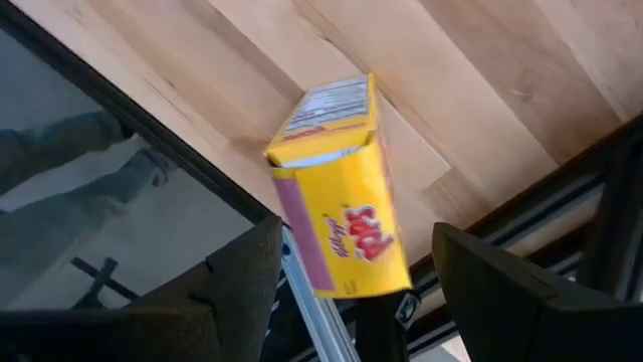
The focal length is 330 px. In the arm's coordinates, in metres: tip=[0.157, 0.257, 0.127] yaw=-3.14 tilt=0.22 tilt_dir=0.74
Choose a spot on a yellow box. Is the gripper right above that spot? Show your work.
Yellow box: at (342, 191)
Where the gripper would land: (361, 222)
Offset right in the picture ≈ -0.007 m
Offset up in the picture ≈ 0.012 m
Picture right, in the arm's axes = (cos(yaw), sin(yaw)) = (cos(-3.14), sin(-3.14)) = (-1.000, -0.002)
Picture up, in the arm's axes = (-sin(yaw), cos(yaw)) = (0.002, -1.000)
Move = offset right × picture right + offset up × picture up = -0.007 × (-1.000, -0.002) + 0.012 × (0.002, -1.000) = (0.007, -0.012) m
New position = tip + move = (0.157, 0.257) + (0.007, -0.012) = (0.164, 0.245) m
Length of the move = √(0.007² + (-0.012)²) = 0.014 m
Lined up (within 0.02 m)? 0.014 < 0.02, so yes
